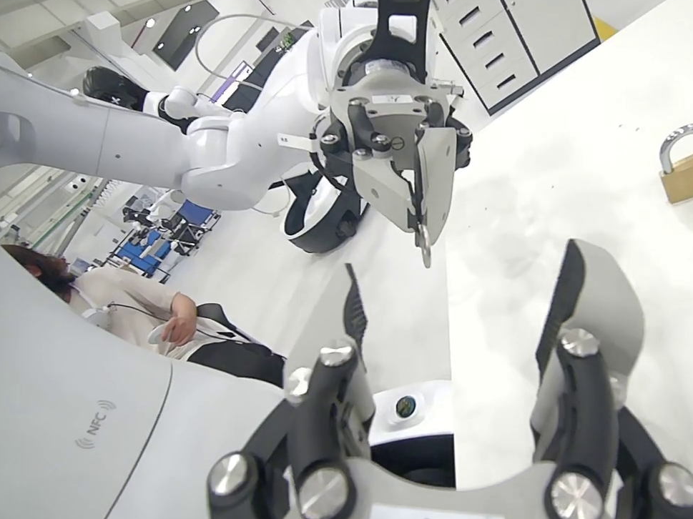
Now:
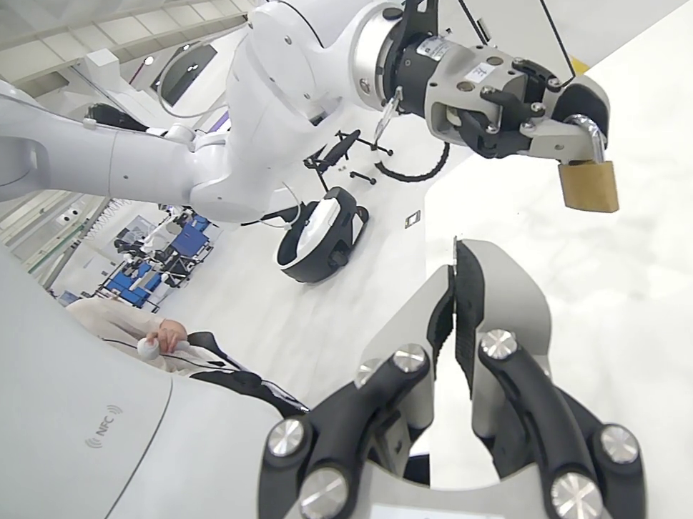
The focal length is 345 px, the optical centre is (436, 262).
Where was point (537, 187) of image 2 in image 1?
[571, 160]
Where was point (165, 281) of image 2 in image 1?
[175, 249]
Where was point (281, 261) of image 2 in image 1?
[288, 231]
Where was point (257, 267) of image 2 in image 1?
[265, 235]
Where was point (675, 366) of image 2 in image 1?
out of view
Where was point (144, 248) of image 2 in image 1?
[150, 217]
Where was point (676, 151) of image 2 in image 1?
out of view
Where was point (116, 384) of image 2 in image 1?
[110, 374]
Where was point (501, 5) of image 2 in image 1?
out of view
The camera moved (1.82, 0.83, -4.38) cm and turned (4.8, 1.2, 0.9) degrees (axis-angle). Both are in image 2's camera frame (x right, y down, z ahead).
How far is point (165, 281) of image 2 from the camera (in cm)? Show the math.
In image 1: (175, 249)
Lens distortion: too large to triangulate
Estimated depth: about 456.0 cm
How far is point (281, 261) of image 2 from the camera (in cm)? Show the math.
In image 1: (288, 231)
Lens distortion: small
Corrected for the turn = (288, 231) rotated by (-4.8, -1.2, -0.9) degrees = (280, 262)
Shift in x = 280 - 281 = -1 px, too small to triangulate
Estimated depth: about 261.1 cm
